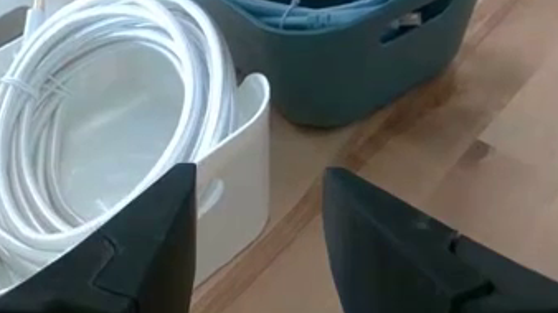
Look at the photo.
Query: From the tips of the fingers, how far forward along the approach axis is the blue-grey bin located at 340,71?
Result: 0.158 m in the pointing direction.
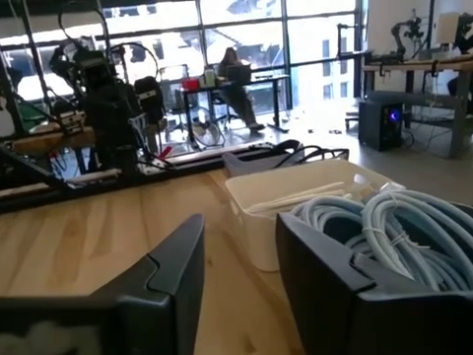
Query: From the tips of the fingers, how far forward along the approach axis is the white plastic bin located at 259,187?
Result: 0.351 m in the pointing direction.
